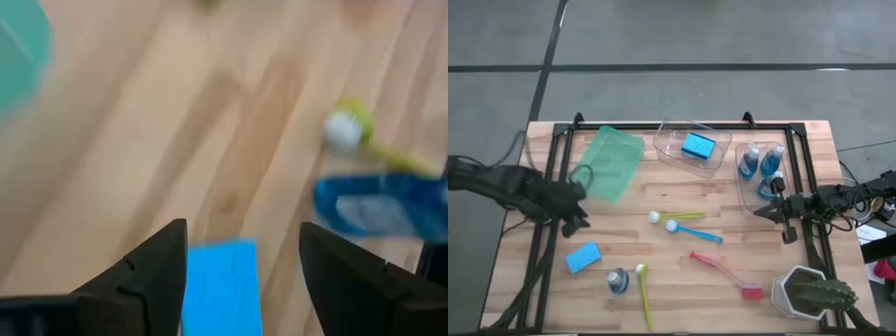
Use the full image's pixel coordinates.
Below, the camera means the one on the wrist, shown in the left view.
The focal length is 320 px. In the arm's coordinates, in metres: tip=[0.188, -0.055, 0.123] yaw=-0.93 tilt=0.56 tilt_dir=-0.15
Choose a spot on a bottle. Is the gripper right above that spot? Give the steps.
Bottle: pixel (402, 207)
Spot straight below the gripper: (161, 213)
Error right in the image ≈ 0.156 m
Error up in the image ≈ 0.003 m
Image right, in the arm's axes = (cos(yaw), sin(yaw)) = (cos(-0.93), sin(-0.93)) = (0.598, -0.802)
Image up, in the arm's axes = (-sin(yaw), cos(yaw)) = (0.802, 0.598)
Move = error right × image right + error up × image up = 0.156 × (0.598, -0.802) + 0.003 × (0.802, 0.598) = (0.096, -0.123) m
Target = tip + move = (0.188, -0.055) + (0.096, -0.123) = (0.284, -0.178) m
Distance to move = √(0.096² + (-0.123)²) = 0.156 m
Lined up (within 0.02 m)? 0.156 ≥ 0.02, so no
